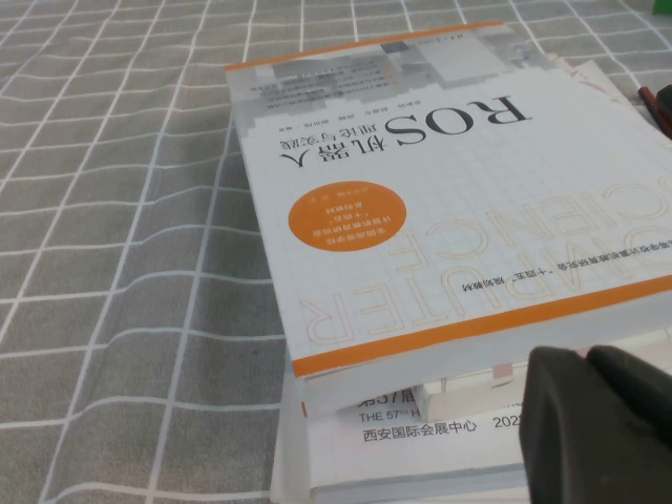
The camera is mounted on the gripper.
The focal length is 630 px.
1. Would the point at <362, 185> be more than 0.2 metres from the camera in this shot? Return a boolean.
True
